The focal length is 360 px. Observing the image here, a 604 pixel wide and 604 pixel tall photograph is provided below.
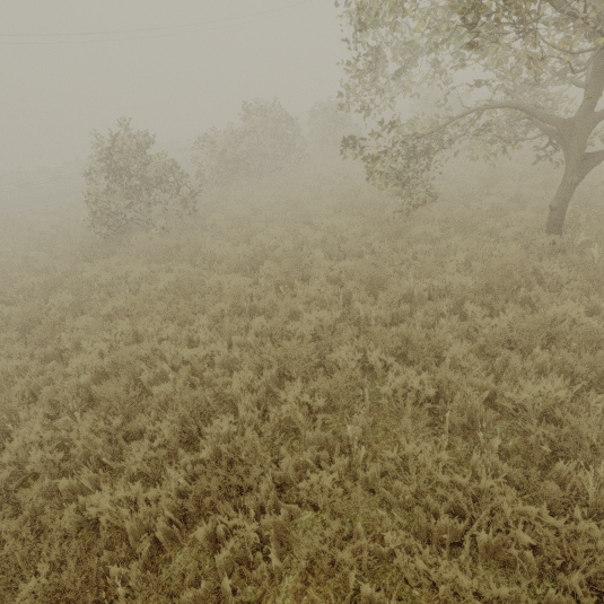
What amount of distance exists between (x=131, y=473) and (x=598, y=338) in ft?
20.2

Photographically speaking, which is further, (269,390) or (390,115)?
(390,115)

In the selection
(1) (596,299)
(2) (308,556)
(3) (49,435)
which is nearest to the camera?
(2) (308,556)

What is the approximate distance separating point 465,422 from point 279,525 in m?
2.32

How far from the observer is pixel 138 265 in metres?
8.89

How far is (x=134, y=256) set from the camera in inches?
408

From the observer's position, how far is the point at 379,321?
21.3 ft

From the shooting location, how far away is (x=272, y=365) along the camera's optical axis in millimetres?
5646

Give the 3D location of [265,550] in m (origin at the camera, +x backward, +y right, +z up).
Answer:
(-3.58, -0.36, -2.37)

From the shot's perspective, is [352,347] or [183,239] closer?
[352,347]

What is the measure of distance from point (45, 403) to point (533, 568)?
5929mm

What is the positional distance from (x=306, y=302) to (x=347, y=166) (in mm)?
11455

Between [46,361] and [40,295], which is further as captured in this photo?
[40,295]

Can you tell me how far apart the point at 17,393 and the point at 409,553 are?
19.2 feet

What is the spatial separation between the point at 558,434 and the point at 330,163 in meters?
16.2

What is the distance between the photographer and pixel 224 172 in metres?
16.9

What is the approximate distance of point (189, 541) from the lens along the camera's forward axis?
3.73 meters

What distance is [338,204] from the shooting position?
11993mm

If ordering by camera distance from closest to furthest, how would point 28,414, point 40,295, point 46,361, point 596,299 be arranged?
point 28,414 → point 596,299 → point 46,361 → point 40,295

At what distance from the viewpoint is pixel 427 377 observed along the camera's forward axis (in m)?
4.65

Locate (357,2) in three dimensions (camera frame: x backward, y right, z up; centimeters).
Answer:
(-547, 86, 469)

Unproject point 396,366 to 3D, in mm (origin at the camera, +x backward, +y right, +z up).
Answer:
(-5171, 1313, -882)

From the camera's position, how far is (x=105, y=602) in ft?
10.0
